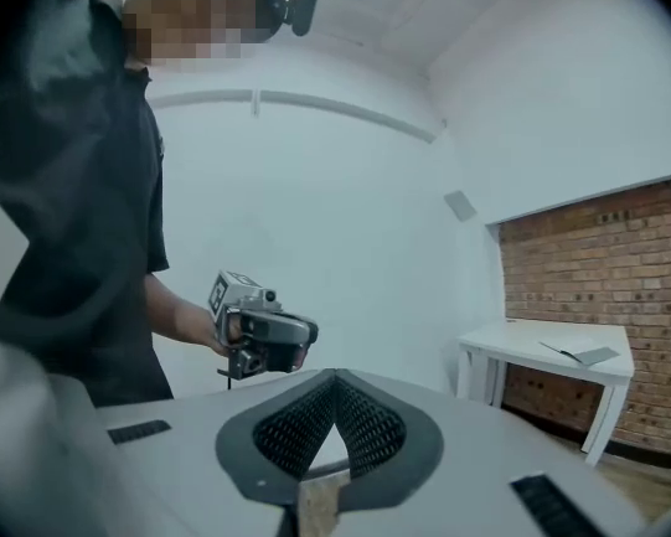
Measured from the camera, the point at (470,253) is 43.8 inches away.
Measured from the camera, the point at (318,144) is 38.1 inches away.
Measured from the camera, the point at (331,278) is 34.9 inches away.
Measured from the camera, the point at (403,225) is 41.1 inches away.
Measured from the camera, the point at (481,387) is 36.4 inches away.
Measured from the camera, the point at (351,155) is 40.0 inches away.
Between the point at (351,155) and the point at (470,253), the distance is 39.4 inches.
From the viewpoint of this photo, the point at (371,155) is 41.6 inches away.
